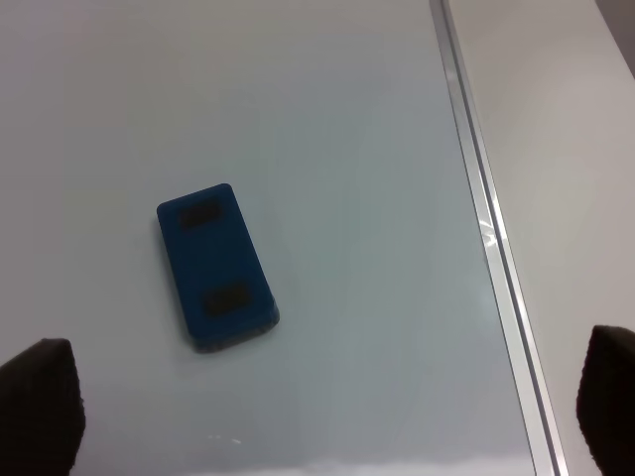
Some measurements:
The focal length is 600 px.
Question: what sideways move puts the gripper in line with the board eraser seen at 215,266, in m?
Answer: 0.069 m left to line up with the board eraser seen at 215,266.

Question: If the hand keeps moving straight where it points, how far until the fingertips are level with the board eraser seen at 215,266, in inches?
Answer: 10.1 in ahead.

